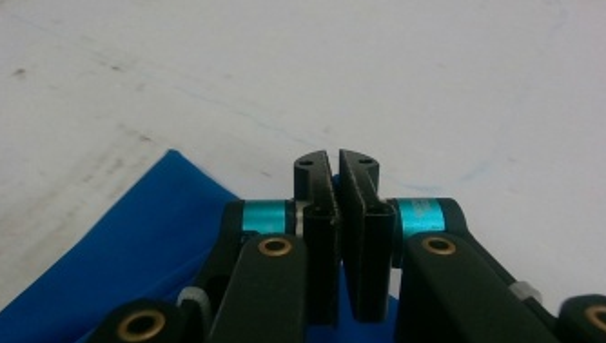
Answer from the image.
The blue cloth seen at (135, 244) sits 6.9 in from the camera.
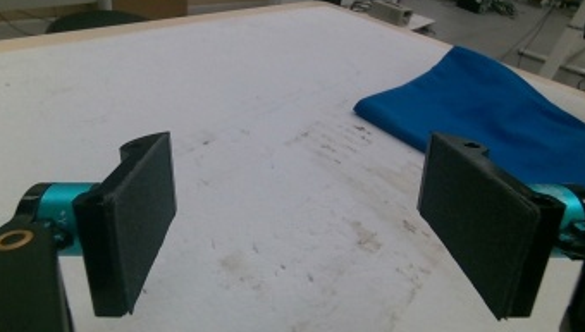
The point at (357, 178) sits 9.9 in from the camera.
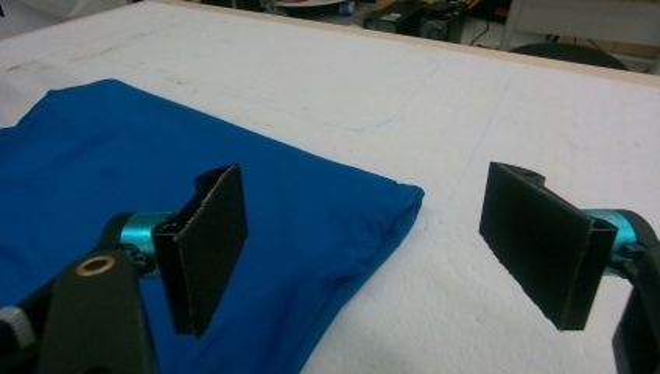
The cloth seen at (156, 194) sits 9.0 in from the camera.
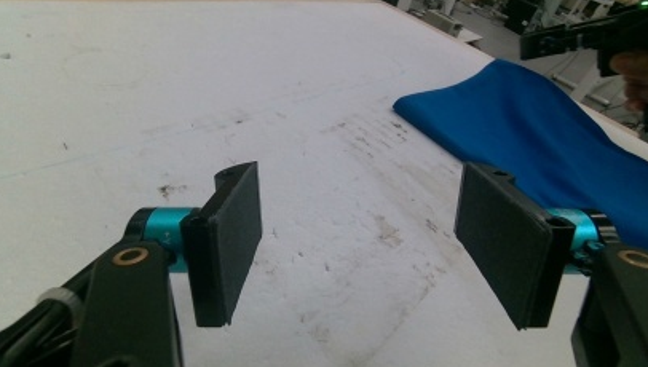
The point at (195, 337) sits 4.9 in from the camera.
